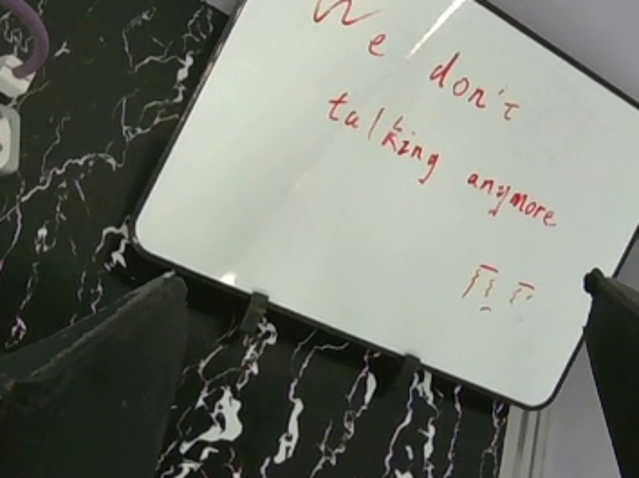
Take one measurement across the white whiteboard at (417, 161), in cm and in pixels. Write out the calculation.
Real size ≈ 29.2 cm
Edges: (335, 329), (492, 9)
Size in the image = √((492 − 335)² + (329 − 9)²) = 356 px
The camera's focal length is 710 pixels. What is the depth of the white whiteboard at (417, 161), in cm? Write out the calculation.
Depth = focal length × real size ÷ size in the image = 710 × 29.2 ÷ 356 = 58.2 cm
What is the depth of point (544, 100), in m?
0.608
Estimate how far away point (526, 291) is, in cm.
63.8
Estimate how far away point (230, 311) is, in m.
0.575
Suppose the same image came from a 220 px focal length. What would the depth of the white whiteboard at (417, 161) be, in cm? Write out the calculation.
Depth = focal length × real size ÷ size in the image = 220 × 29.2 ÷ 356 = 18.0 cm
